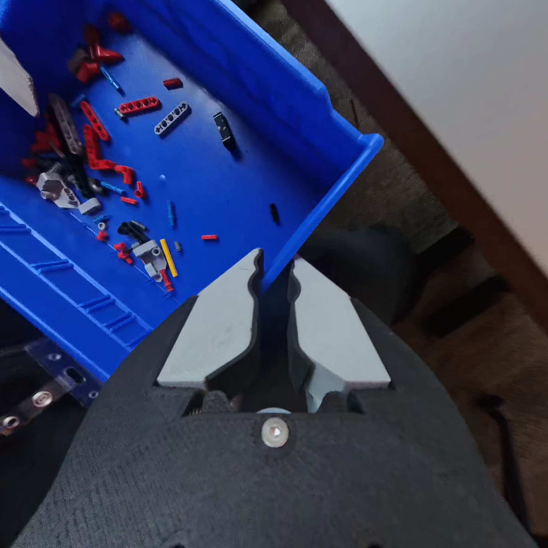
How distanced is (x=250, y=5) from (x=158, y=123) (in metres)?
0.943

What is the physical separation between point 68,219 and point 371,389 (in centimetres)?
28.7

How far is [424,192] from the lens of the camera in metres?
0.744

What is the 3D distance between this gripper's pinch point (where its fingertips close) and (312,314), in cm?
7.4

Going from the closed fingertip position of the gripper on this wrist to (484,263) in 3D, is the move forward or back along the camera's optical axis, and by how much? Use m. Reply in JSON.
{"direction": "forward", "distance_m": 0.577}

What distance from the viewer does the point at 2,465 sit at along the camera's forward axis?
145 mm

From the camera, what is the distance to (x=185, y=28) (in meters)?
0.146

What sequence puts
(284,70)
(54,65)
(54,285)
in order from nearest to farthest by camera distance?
(284,70) → (54,285) → (54,65)

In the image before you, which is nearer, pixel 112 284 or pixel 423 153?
pixel 423 153

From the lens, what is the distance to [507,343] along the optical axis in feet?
2.439

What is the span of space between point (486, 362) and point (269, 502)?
1035 mm

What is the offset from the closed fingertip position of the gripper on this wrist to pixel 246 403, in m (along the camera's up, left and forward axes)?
(-0.136, 0.026, 0.064)

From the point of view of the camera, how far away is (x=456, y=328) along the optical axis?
2.461 feet

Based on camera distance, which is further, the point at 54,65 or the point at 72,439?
the point at 54,65

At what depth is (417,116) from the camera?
11.7 cm

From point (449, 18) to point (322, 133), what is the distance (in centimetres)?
7.3

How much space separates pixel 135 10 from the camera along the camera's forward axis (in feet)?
0.556

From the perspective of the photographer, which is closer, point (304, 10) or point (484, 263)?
point (304, 10)

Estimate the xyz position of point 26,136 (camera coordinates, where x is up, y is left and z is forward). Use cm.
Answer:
(12.3, 22.1, 20.6)

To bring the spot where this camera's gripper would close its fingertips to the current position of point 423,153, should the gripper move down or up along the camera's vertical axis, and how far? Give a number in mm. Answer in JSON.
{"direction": "up", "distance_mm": 54}

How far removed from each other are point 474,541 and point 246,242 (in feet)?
0.641

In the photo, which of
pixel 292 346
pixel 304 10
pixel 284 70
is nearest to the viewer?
pixel 292 346

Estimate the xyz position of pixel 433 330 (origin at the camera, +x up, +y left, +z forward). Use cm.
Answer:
(-19.1, -53.8, 77.5)

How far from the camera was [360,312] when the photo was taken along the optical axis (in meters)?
0.087

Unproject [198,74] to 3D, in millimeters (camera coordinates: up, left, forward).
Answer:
(158, 60, 182)

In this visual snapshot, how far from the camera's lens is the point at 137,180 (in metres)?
0.212

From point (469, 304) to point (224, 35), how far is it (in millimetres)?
933
